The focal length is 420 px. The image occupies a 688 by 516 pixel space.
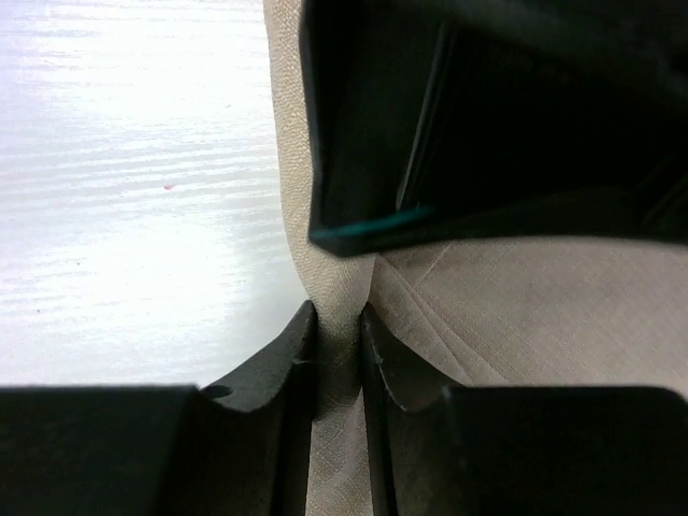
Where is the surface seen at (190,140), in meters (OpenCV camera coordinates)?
(-0.052, -0.041, 0.143)

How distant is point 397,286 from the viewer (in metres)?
0.156

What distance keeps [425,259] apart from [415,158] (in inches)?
2.91

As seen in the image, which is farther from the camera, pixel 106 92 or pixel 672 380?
pixel 672 380

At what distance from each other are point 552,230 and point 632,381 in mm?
144

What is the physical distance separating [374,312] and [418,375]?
0.056 m

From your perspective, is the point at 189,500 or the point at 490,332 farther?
the point at 490,332

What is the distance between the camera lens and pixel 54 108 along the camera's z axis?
0.137 m

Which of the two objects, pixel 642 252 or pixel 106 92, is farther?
pixel 642 252

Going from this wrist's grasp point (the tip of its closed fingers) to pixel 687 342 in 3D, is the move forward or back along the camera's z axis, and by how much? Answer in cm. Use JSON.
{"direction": "forward", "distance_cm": 2.7}

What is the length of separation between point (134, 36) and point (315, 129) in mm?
86

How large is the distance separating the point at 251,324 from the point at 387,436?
90 mm

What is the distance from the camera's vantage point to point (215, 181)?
0.479 feet

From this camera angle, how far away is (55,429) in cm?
3.3

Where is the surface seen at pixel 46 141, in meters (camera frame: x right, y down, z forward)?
(-0.098, -0.039, 0.138)

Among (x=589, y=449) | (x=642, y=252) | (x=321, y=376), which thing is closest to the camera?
(x=589, y=449)

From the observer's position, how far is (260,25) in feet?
0.459

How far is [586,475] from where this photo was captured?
0.099 ft

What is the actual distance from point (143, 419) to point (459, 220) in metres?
0.075

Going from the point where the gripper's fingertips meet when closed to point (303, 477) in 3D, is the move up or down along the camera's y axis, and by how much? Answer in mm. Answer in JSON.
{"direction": "down", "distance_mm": 37}

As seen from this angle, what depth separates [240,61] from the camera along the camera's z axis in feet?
0.461

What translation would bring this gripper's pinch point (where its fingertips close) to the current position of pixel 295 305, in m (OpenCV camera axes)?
(-0.015, -0.003, 0.007)

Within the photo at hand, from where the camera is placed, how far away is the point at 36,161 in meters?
0.138

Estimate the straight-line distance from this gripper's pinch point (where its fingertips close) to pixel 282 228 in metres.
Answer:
0.037

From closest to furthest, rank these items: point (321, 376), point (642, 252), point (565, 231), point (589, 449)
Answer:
point (589, 449) < point (565, 231) < point (321, 376) < point (642, 252)

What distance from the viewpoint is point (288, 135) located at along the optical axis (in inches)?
5.19

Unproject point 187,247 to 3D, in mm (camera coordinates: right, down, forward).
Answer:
(-55, -4, 148)
